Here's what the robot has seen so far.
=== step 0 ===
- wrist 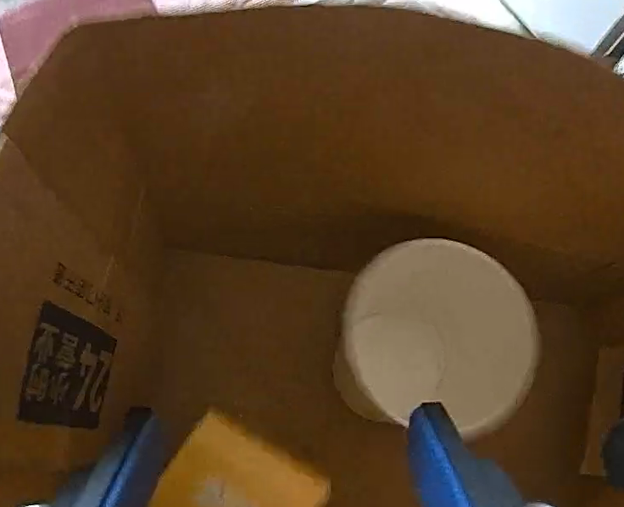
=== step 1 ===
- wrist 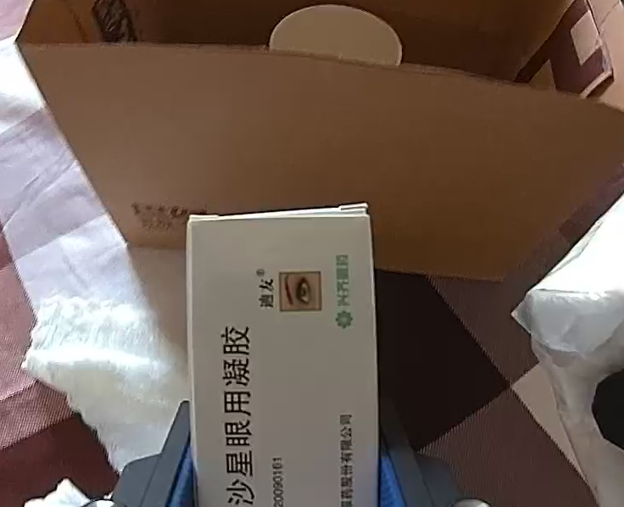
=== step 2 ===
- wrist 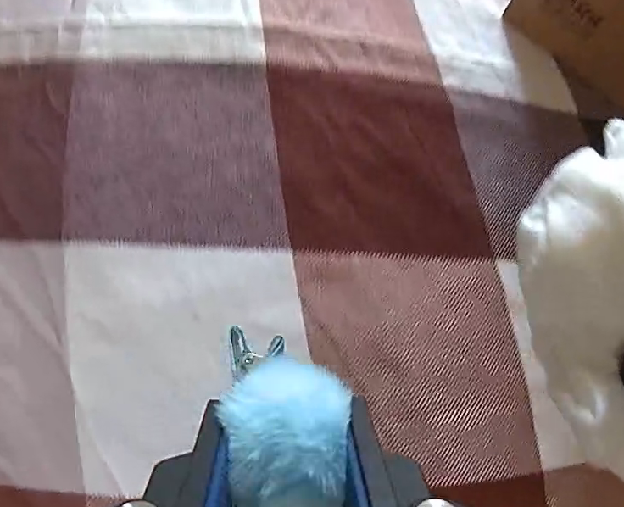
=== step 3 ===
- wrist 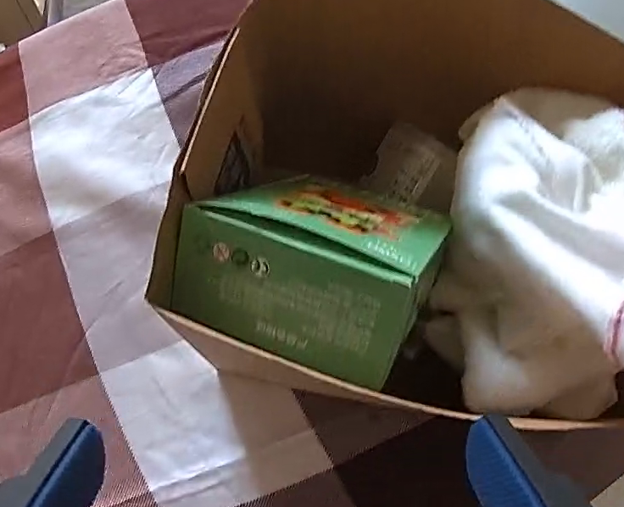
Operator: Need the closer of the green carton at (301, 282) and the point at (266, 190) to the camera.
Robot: The green carton at (301, 282)
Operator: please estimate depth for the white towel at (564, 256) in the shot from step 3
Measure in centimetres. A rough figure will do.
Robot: Roughly 19 cm
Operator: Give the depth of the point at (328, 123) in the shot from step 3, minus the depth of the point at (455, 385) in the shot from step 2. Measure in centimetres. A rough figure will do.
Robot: 6 cm
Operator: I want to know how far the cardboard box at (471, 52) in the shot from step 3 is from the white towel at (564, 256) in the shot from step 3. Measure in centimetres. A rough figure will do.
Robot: Roughly 12 cm
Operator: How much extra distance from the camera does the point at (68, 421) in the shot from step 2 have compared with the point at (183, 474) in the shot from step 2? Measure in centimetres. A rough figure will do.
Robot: Roughly 12 cm
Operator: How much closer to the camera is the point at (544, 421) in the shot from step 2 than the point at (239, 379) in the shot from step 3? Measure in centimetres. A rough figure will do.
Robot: 6 cm
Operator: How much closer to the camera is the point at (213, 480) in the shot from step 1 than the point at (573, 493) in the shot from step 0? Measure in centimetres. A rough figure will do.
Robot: 14 cm
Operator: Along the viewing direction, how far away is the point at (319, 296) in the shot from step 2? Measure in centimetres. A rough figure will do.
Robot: Roughly 25 cm
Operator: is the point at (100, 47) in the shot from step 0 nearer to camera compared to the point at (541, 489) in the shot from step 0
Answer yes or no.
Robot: Yes
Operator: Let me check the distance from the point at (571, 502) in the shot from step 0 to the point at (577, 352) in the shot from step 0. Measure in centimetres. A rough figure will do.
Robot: Roughly 8 cm
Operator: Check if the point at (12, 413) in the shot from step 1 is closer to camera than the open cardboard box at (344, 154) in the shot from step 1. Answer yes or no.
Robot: No
